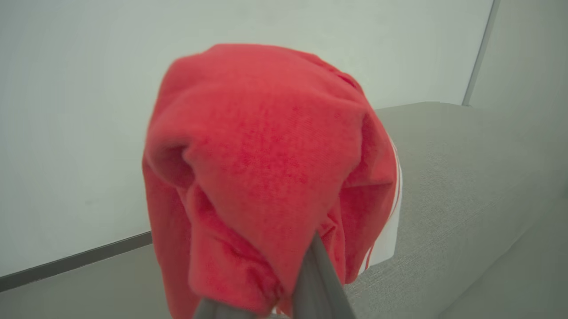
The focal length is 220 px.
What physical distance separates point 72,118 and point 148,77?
0.196m

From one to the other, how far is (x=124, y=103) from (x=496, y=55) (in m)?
1.350

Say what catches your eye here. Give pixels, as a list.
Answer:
- clothing (266, 177)

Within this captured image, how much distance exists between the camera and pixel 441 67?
0.975m

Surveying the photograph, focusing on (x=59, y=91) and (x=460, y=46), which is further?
(x=460, y=46)

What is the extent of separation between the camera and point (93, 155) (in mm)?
523

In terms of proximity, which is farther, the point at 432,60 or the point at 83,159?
the point at 432,60

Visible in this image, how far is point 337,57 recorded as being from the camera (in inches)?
27.29

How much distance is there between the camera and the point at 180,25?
485 mm

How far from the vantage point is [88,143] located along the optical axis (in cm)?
50.7

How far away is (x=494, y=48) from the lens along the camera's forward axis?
0.836 m

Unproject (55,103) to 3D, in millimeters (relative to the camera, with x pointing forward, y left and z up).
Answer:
(444, 506, 160)

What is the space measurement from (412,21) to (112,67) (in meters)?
0.959

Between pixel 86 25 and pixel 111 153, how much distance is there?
0.286 m

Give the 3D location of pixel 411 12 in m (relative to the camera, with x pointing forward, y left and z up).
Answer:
(0.742, -0.454, 0.589)

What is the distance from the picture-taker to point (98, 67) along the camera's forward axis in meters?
0.452

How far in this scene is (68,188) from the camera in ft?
1.729

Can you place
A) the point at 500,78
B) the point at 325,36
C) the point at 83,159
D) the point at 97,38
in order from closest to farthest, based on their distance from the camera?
1. the point at 97,38
2. the point at 83,159
3. the point at 325,36
4. the point at 500,78
